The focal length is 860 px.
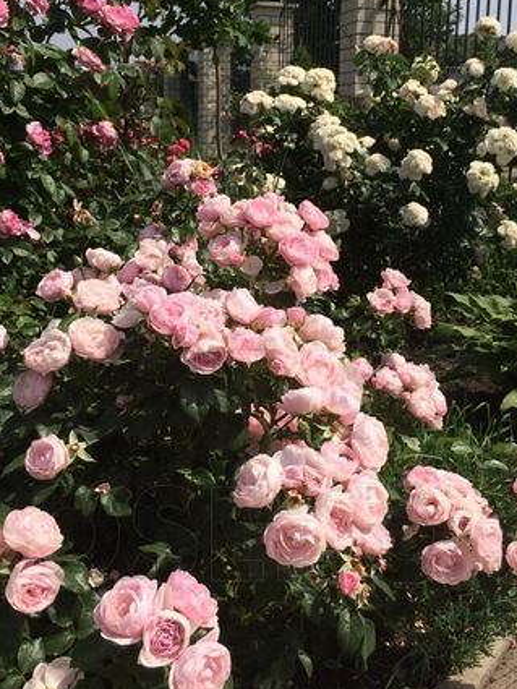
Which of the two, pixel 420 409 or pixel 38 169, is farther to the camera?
pixel 38 169

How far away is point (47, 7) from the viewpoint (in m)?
3.53

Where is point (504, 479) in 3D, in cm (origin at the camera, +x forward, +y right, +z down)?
(260, 76, 41)

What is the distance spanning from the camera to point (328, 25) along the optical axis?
405 inches

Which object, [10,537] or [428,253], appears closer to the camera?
[10,537]

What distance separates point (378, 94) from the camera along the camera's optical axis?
4.91 metres

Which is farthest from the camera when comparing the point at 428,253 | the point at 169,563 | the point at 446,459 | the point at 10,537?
the point at 428,253

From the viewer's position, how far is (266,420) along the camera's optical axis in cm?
190

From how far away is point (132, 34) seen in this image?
3.84 metres

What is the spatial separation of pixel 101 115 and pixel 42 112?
32cm

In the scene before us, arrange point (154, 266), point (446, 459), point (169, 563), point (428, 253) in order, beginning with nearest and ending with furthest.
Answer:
point (169, 563), point (154, 266), point (446, 459), point (428, 253)

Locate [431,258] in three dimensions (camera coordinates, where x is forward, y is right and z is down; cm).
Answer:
(474, 97, -48)

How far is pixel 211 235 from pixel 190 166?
29.4 inches

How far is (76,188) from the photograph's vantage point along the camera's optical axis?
12.6 ft

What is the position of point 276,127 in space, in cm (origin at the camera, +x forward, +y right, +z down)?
(490, 10, -125)

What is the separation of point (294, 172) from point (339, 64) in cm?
531

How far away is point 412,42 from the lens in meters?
8.16

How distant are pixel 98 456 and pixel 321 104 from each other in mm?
3530

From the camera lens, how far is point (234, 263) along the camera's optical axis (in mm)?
2108

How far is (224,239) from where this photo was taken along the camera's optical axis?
211cm

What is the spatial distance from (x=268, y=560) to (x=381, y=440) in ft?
1.16

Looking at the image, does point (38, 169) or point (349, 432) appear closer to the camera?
point (349, 432)

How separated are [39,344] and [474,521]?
100 cm
